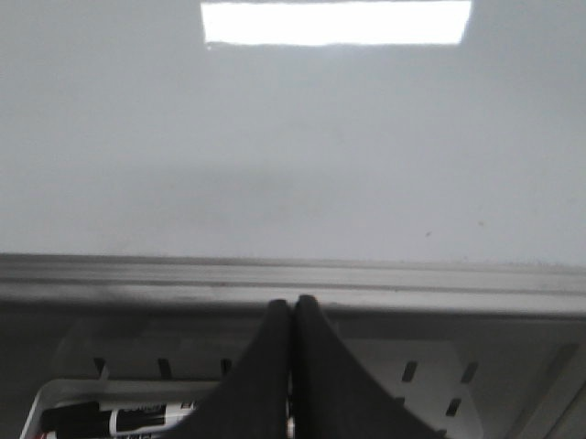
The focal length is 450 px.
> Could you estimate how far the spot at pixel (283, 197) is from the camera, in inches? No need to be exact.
About 8 in.
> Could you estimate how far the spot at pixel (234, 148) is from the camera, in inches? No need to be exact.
About 8 in.
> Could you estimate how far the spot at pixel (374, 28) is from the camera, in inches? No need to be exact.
About 8 in.
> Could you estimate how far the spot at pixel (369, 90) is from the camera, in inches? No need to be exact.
About 8 in.
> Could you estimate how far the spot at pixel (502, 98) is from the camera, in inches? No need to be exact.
About 8 in.
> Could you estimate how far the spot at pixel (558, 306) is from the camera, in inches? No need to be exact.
About 8 in.
